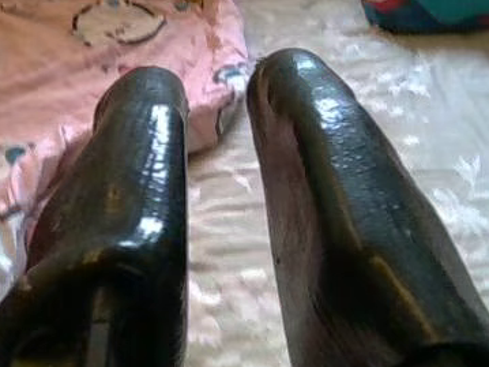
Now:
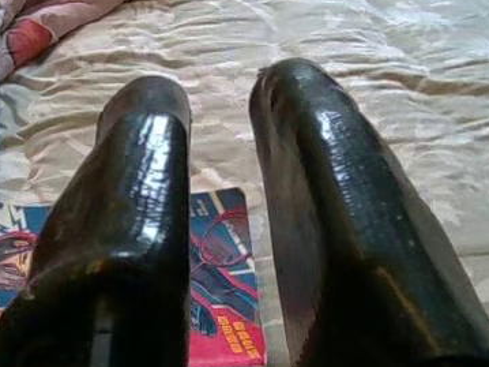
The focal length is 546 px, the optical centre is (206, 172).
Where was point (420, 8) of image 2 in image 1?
[458, 201]
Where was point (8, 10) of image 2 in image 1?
[29, 203]
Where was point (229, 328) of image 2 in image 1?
out of view
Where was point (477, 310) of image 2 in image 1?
on the gripper
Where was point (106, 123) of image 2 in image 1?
on the gripper
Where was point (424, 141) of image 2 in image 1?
out of view
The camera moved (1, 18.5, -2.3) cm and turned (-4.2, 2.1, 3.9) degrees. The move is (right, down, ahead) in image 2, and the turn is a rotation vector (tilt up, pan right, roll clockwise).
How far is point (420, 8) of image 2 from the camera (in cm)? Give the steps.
In image 1: (458, 201)
Lens distortion: small
Corrected for the turn = (458, 201) rotated by (4.2, -2.1, -3.9) degrees = (434, 145)
Disparity in y = 145 - 8 = 137 px
Pixels from centre = 145 - 172 = -27 px
Depth = (focal length · move down - pixels from centre · move ahead) / disparity = (546 · 18.5 - (-27) · (-2.3)) / 137 = (10101 - 62.1) / 137 = 10038.9 / 137 = 73.3 cm
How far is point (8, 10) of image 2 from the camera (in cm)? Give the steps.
In image 1: (29, 203)
Lens distortion: small
Corrected for the turn = (29, 203) rotated by (4.2, -2.1, -3.9) degrees = (8, 176)
Disparity in y = 176 - 10 = 166 px
Pixels from centre = 176 - 172 = 4 px
Depth = (focal length · move down - pixels from centre · move ahead) / disparity = (546 · 18.5 - 4 · (-2.3)) / 166 = (10101 - (-9.2)) / 166 = 10110.2 / 166 = 60.9 cm
